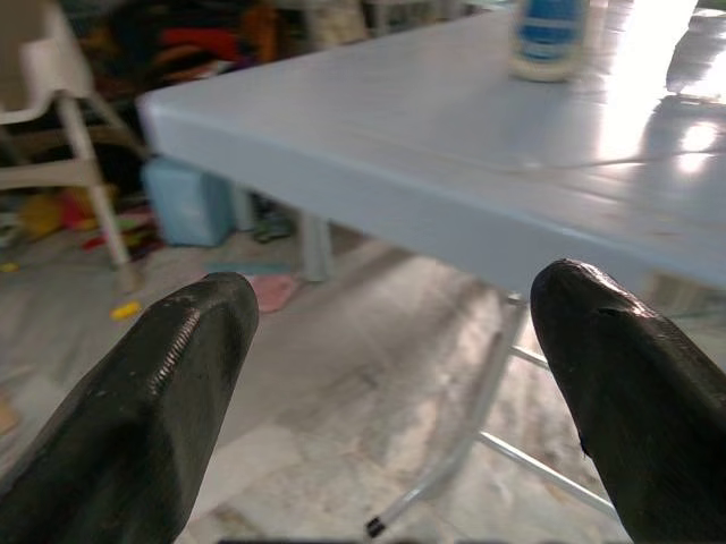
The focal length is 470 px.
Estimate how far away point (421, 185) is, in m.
0.224
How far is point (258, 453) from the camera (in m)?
0.944
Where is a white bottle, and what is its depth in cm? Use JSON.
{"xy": [548, 36], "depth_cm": 33.6}
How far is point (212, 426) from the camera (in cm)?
7.9
